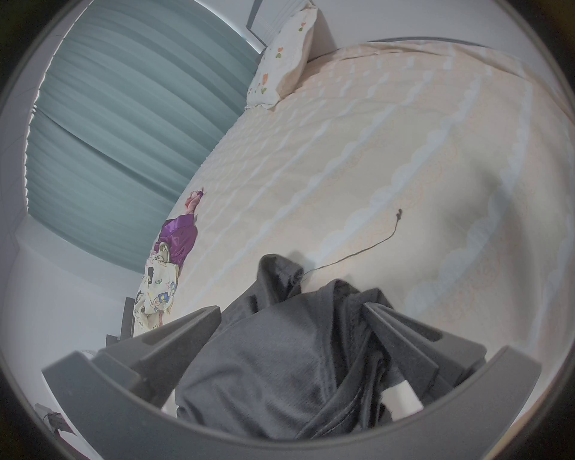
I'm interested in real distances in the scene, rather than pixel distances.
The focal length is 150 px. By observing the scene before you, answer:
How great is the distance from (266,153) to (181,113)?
138.4cm

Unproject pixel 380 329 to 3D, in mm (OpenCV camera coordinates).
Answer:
(50, 53, 67)

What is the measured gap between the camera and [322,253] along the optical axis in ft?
0.444

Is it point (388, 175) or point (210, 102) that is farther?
point (210, 102)

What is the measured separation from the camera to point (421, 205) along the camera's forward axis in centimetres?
9.4

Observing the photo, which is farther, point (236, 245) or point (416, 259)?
point (236, 245)

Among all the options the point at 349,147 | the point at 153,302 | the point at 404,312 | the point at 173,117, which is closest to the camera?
the point at 404,312

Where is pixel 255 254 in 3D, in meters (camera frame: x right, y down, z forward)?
(-0.041, 0.030, 0.195)

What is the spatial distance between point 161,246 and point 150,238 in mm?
1907

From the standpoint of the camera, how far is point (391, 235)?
4.06 inches

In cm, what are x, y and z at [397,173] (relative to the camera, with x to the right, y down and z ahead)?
(9.9, -5.1, 11.6)

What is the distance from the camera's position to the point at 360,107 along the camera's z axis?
0.595 ft

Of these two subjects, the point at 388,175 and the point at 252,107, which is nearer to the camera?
the point at 388,175

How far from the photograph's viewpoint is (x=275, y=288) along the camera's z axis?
0.416ft

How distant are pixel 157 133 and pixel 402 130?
1.721m

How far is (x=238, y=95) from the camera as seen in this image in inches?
41.29

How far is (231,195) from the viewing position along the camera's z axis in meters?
0.324

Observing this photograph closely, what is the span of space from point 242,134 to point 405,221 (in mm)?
628

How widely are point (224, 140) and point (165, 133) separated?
785 mm

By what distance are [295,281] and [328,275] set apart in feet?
0.094

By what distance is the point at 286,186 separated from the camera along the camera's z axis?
8.31 inches

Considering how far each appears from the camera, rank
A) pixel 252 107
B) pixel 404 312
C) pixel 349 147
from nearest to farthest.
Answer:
pixel 404 312 → pixel 349 147 → pixel 252 107

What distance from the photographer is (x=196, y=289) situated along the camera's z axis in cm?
26.6
